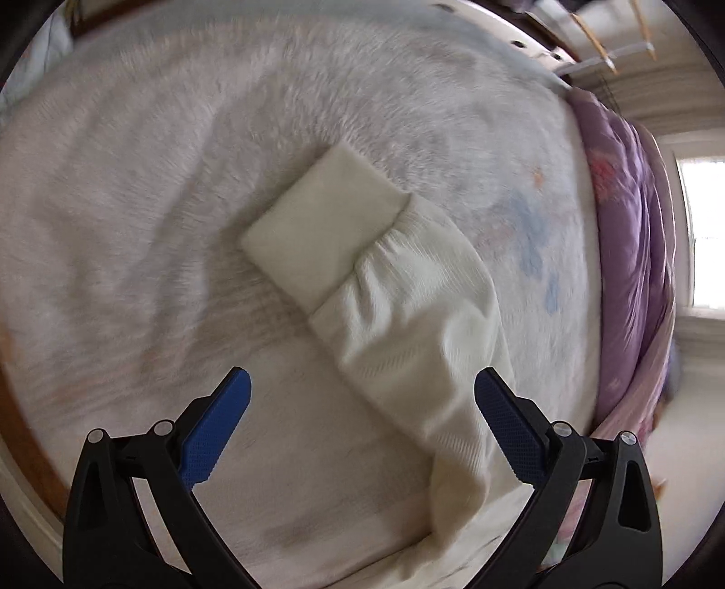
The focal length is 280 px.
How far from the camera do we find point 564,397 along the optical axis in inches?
14.30

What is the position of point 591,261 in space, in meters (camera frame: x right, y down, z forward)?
(0.391, -0.050, 0.355)

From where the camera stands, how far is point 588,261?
0.348m

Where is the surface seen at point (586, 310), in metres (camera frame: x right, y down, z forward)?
(0.381, 0.034, 0.360)

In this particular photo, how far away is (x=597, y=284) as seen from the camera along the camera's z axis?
38.0cm

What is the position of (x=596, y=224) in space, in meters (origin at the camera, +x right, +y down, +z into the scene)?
(0.427, -0.119, 0.364)

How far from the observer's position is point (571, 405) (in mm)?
389

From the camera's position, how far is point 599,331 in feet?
1.354

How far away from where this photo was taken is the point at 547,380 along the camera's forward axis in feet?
1.042

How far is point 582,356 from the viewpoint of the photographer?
14.88 inches

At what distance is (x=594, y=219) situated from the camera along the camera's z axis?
35.9 cm

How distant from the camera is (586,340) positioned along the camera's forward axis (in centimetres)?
37.6
